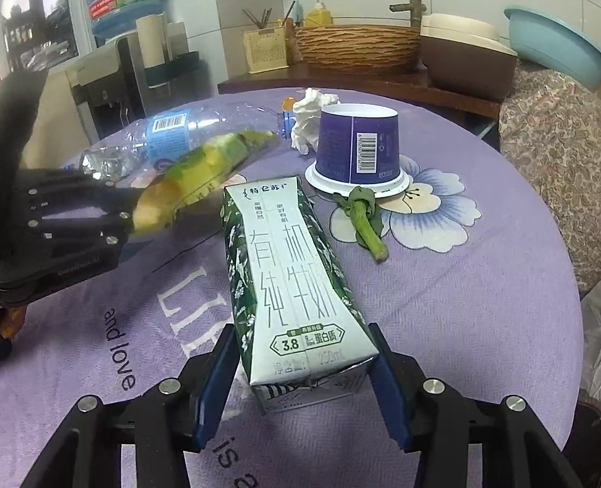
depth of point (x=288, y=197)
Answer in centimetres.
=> 15.1 cm.
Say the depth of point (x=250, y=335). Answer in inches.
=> 3.8 in.
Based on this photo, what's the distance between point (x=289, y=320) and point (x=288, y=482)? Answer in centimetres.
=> 7.3 cm.
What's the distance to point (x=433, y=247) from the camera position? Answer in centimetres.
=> 18.5 cm.
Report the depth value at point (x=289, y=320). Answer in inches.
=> 3.9 in.
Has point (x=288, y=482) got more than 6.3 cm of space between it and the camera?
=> Yes.
